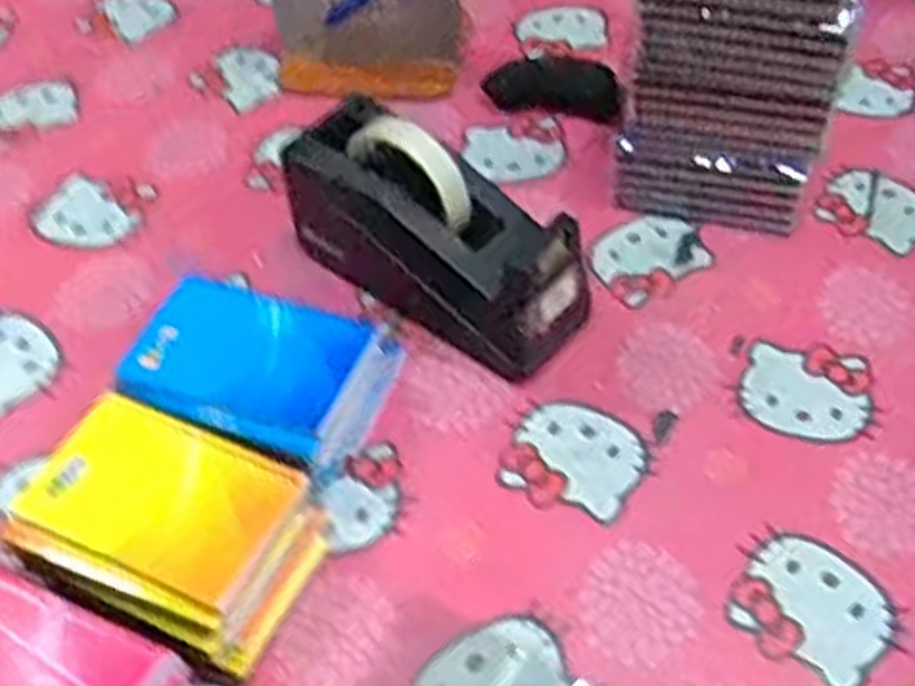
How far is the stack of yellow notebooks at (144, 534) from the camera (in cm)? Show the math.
Edges: (47, 456), (299, 596)
Actual size ≈ 15.3 cm
Size in pixels = √((299 - 47)² + (596 - 456)²) = 288 px
Focal length ≈ 1100 px
Depth = focal length · actual size / size in pixels = 1100 · 15.3 / 288 = 58.4 cm
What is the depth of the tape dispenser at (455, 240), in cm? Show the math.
Edges: (287, 144), (584, 324)
Actual size ≈ 22.0 cm
Size in pixels = √((584 - 287)² + (324 - 144)²) = 347 px
Depth = focal length · actual size / size in pixels = 1100 · 22.0 / 347 = 69.7 cm
